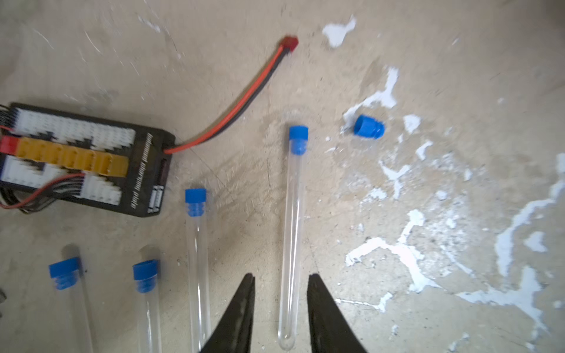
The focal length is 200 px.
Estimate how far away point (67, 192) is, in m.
0.154
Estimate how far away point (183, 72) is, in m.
0.179
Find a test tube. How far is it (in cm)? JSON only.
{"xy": [299, 131], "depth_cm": 15.6}
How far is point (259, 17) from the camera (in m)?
0.180
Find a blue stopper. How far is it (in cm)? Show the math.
Location: (369, 128)
Edge pixels: (355, 123), (384, 132)
Span in pixels = √((384 − 355)² + (132 − 123)²) = 30 px
True span ≈ 2.4 cm
Depth = focal length × true span / span in pixels = 200 × 2.4 / 30 = 16.0 cm
